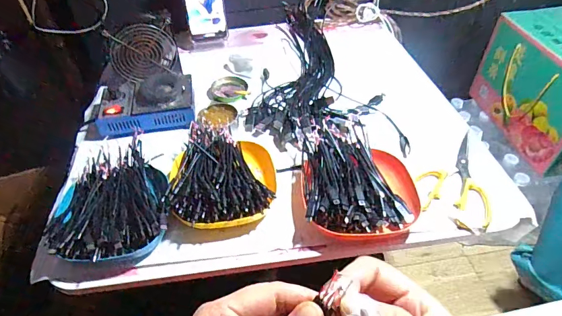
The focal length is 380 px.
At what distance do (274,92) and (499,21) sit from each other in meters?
0.625

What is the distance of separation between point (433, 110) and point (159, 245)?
1.502 feet

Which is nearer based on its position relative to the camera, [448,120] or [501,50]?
[448,120]

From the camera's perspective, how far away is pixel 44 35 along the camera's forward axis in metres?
0.806

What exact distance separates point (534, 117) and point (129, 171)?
864 millimetres

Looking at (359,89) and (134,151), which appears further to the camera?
(359,89)

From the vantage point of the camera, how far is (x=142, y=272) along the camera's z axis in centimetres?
43.6

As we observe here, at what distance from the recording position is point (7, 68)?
812 millimetres

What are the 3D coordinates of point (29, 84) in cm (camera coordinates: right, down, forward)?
(-58.2, -17.1, 85.6)

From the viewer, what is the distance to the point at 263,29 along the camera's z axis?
83.1 cm

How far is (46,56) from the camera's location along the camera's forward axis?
834mm

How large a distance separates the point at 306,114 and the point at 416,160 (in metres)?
0.175

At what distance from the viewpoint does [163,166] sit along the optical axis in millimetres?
517

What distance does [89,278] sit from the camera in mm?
421

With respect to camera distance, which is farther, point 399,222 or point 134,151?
point 134,151

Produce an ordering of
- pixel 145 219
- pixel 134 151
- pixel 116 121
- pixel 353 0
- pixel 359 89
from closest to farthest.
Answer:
pixel 145 219
pixel 134 151
pixel 116 121
pixel 359 89
pixel 353 0

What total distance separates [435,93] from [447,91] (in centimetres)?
48.5

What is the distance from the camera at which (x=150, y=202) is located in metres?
0.465

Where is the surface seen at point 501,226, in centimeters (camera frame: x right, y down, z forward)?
(26.1, 8.2, 47.0)

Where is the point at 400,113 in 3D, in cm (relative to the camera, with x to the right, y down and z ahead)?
(18.8, -6.9, 61.3)

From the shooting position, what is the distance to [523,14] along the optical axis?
892mm

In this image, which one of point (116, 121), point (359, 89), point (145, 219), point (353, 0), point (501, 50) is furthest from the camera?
point (501, 50)

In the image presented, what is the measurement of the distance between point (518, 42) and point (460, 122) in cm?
45.2
